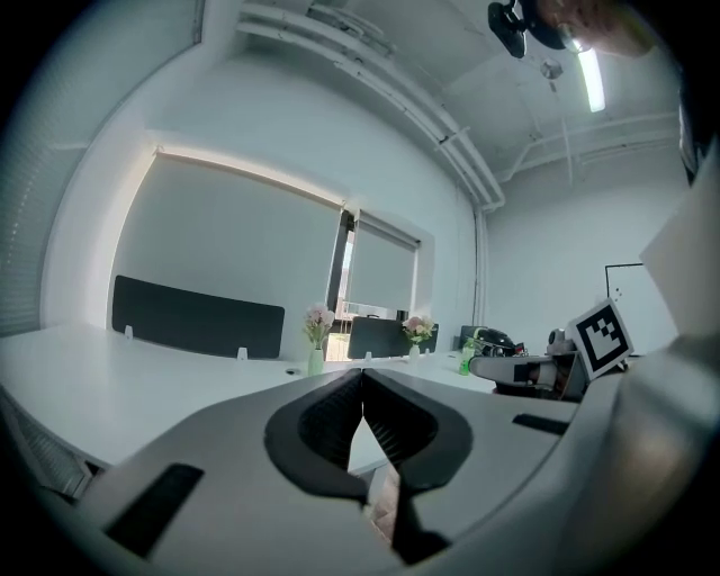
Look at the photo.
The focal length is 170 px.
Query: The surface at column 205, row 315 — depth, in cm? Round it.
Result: 52 cm.
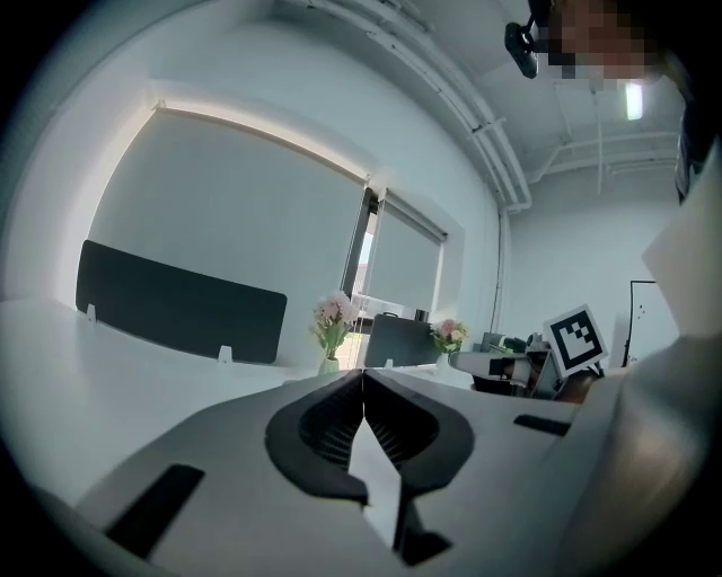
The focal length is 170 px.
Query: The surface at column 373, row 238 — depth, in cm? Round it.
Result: 94 cm.
